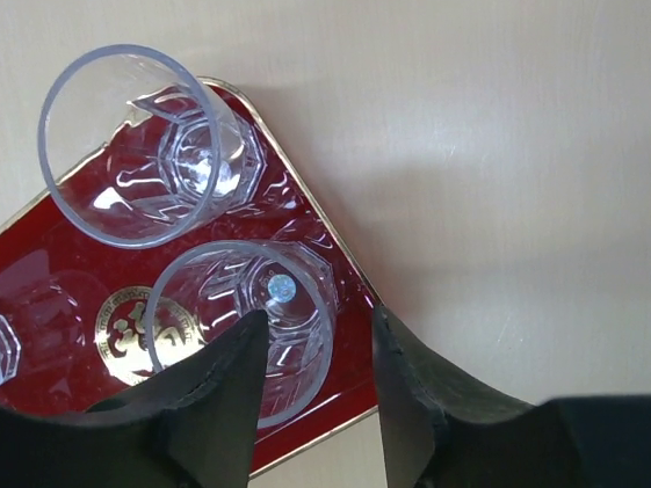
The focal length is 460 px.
Pick the nearer of the point at (508, 210) and the point at (118, 332).
Answer: The point at (508, 210) is closer to the camera.
If I'm looking through this camera, how far away is the point at (258, 46)?
Answer: 20.9 centimeters or so.
Estimate depth: the point at (293, 460).
Answer: Roughly 23.2 centimeters from the viewpoint.
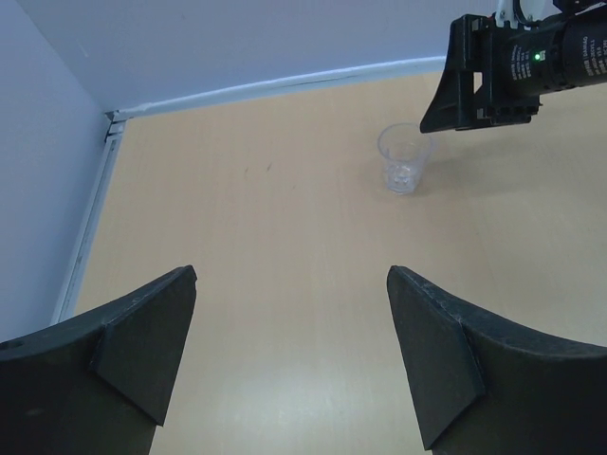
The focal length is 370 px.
Pick the nearer of the point at (424, 78) and the point at (488, 307).
Answer: The point at (488, 307) is closer to the camera.
If I'm looking through this camera, how far away is the point at (285, 345)?
Answer: 40.1 centimeters or so.
Estimate depth: the point at (407, 325).
Answer: Roughly 12.9 centimeters from the viewpoint.
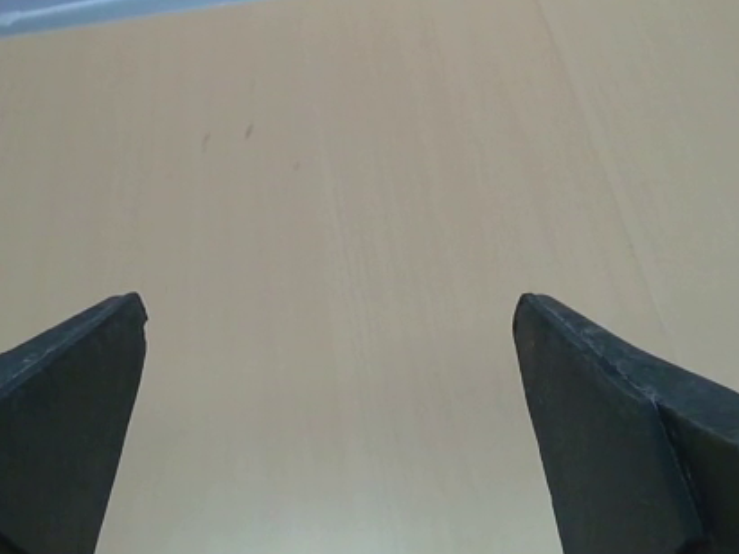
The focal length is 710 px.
Pick the nearer of the point at (599, 259) and the point at (561, 319).
Answer: The point at (561, 319) is closer to the camera.
If I'm looking through this camera, how far away is the point at (159, 107)?
Answer: 55.9 centimeters or so.
Estimate depth: the point at (389, 89).
Answer: Roughly 54.8 centimeters from the viewpoint.
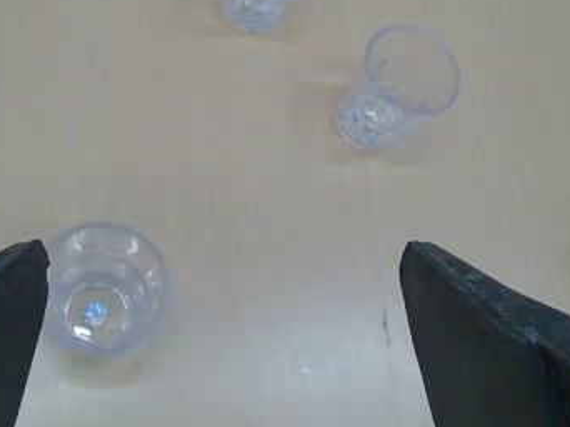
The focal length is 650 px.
If I'm looking through this camera, how far away is the point at (235, 402)?
Answer: 37.1 centimeters or so.
Estimate depth: the point at (415, 204).
Answer: Roughly 45.3 centimeters from the viewpoint.
